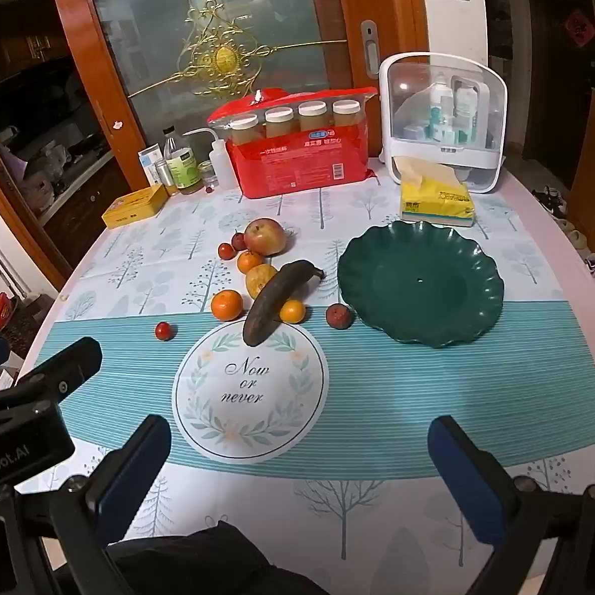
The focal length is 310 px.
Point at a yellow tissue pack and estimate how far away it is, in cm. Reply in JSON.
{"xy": [433, 194], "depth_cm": 46.0}
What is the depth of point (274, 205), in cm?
60.9
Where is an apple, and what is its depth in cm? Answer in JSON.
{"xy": [266, 237], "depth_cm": 46.6}
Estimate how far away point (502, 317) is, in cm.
36.0
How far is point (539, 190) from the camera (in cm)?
173.7
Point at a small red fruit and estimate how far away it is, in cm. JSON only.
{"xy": [227, 253], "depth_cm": 50.9}
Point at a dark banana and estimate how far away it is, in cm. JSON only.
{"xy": [260, 321], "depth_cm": 38.6}
